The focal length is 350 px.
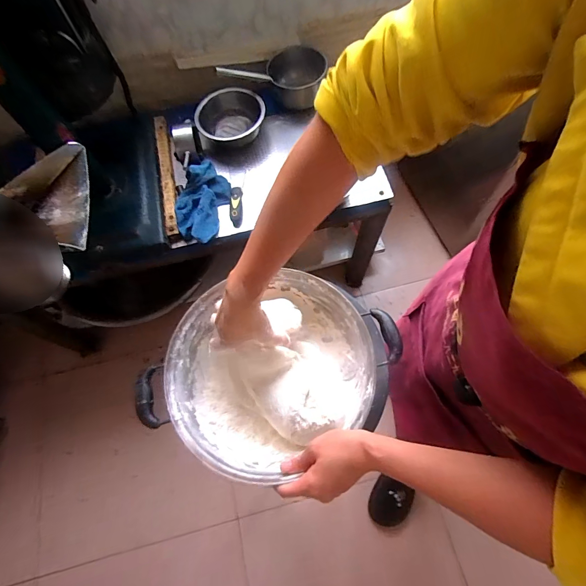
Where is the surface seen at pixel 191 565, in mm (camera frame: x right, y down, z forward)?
(-331, 892, 1170)

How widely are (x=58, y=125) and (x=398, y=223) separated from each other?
42.23 inches

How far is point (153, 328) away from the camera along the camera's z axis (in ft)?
4.214

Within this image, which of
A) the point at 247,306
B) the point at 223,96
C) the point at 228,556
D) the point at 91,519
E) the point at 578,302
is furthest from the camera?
the point at 228,556

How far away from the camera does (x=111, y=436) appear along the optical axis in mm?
1165

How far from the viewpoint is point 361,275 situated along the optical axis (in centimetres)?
130.2

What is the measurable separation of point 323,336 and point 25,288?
1.578 feet

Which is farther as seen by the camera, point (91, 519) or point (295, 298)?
point (91, 519)

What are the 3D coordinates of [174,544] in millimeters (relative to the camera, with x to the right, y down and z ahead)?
(-390, 831, 1183)

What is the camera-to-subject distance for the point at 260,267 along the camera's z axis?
1.196ft

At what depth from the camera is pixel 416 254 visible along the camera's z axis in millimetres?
1352

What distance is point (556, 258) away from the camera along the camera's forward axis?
0.586 feet

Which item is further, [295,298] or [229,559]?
[229,559]

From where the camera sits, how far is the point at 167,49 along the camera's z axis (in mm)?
962

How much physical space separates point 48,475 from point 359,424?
47.16 inches

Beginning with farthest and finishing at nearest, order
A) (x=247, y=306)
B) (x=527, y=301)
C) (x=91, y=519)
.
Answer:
(x=91, y=519)
(x=247, y=306)
(x=527, y=301)

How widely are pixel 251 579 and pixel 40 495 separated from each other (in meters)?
0.726

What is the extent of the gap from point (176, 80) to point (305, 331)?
932mm

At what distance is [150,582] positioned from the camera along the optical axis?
1.120 meters

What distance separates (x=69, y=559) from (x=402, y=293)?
4.417 feet

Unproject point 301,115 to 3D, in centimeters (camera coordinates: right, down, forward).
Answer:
(2.5, -51.0, 100.4)

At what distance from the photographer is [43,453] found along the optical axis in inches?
46.01

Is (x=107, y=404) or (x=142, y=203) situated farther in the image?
(x=107, y=404)
